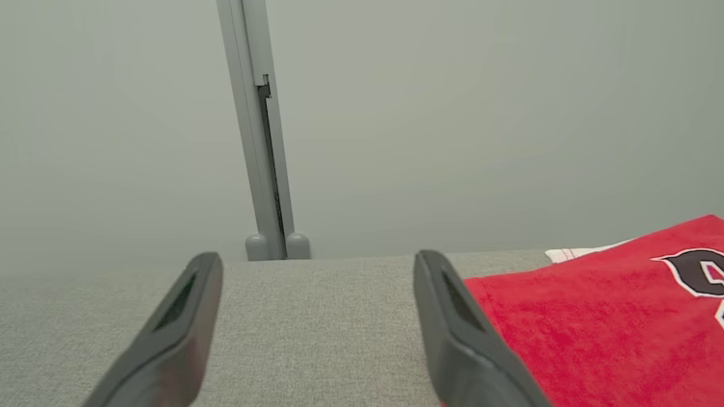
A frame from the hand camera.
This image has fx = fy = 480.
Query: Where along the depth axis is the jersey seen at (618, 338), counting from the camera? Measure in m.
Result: The jersey seen at (618, 338) is at a depth of 0.255 m.
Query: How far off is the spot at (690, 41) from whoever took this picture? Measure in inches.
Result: The spot at (690, 41) lies at roughly 26.7 in from the camera.
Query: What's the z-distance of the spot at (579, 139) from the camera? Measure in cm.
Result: The spot at (579, 139) appears at a camera distance of 72.3 cm.
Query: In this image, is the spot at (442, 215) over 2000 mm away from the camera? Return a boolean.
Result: false
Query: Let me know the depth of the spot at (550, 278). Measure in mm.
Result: The camera sees the spot at (550, 278) at a depth of 295 mm.
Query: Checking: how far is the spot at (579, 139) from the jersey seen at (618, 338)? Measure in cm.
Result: Between the spot at (579, 139) and the jersey seen at (618, 338), the distance is 52.6 cm.
